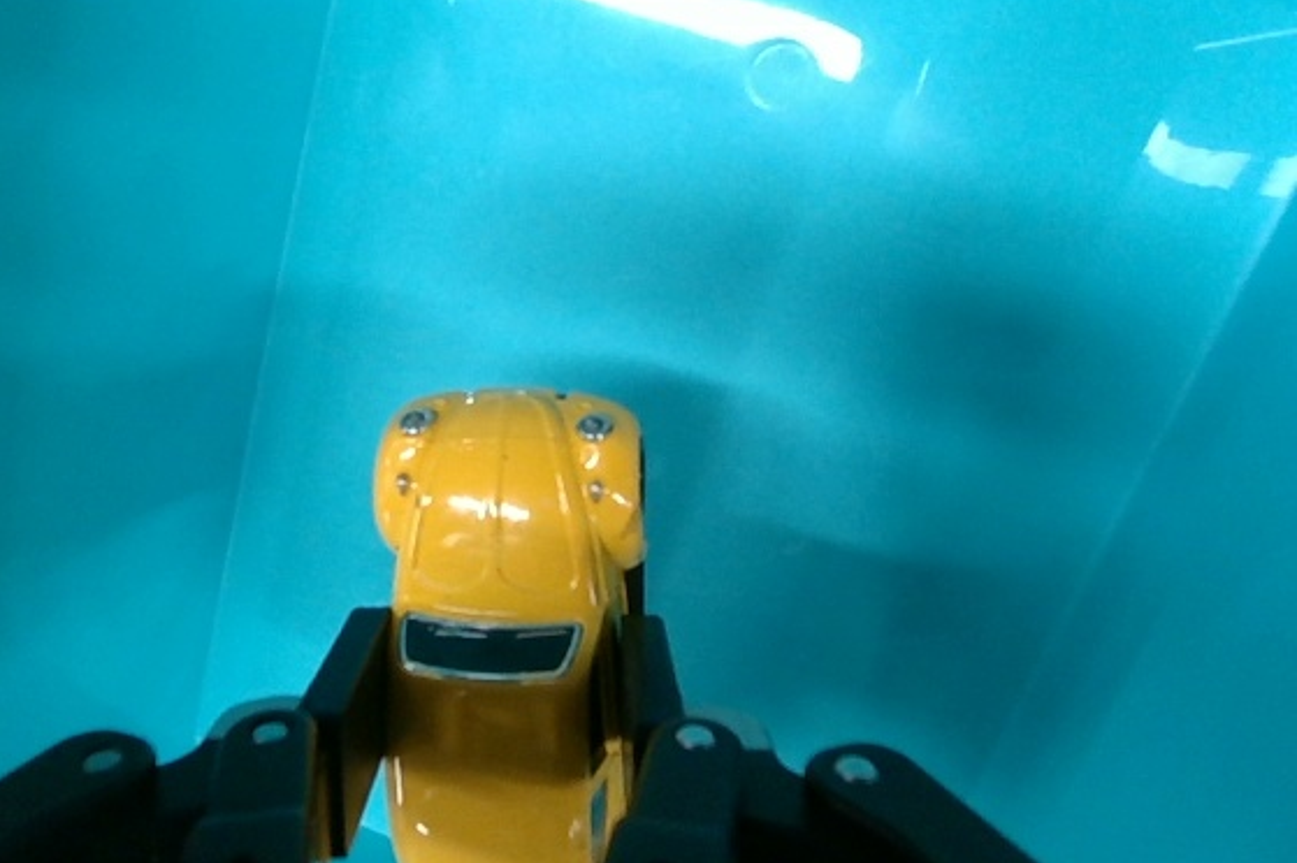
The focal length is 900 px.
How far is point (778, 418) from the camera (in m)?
0.229
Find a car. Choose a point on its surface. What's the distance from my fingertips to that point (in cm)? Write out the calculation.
Where the fingertips would meet: pixel (505, 695), depth ≈ 16.4 cm
Car: pixel (500, 602), depth ≈ 14.3 cm
Forward = object depth − fingertip depth = 14.3 − 16.4 = -2.1 cm
Right of the fingertips ≈ 0.1 cm
Down from the fingertips ≈ -2.3 cm
Total distance = √(forward² + right² + down²) = √((-2.1)² + 0.1² + (-2.3)²) = 3.1 cm
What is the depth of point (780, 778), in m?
0.115
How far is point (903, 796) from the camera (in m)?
0.103
